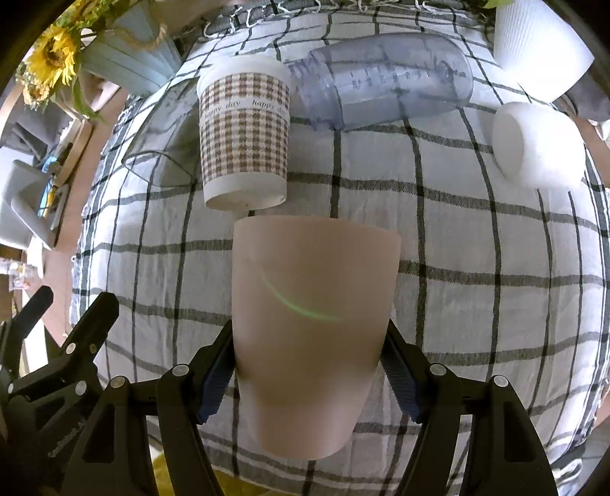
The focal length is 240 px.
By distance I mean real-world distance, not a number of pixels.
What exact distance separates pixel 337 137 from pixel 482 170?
4.29 inches

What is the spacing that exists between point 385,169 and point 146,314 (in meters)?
0.23

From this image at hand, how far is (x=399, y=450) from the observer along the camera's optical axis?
0.367ft

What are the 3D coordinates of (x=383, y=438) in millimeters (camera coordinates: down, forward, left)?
(117, 117, -52)

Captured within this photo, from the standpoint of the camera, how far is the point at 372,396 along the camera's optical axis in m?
0.12

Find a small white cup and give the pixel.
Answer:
(534, 149)

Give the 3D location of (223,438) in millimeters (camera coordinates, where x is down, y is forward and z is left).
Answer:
(147, 146, 68)

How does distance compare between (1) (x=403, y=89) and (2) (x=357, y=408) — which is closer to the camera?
(2) (x=357, y=408)

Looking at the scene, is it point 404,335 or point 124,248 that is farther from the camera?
point 124,248

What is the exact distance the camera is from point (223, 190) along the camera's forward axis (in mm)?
123

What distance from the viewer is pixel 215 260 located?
6.39 inches

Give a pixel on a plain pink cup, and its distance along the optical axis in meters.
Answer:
(313,328), 0.074 meters

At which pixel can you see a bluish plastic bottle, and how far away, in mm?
(381, 92), 126 mm

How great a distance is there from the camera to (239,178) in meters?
0.12

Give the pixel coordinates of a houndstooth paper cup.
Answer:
[244, 141]

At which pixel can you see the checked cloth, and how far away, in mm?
(477, 305), 115 mm

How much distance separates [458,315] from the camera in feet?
0.39

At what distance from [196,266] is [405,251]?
14.7 centimetres

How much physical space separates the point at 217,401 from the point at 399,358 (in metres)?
0.07

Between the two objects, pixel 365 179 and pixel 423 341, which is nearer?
pixel 423 341

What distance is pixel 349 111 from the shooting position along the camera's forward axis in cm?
13.7

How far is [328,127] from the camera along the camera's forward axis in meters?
0.15
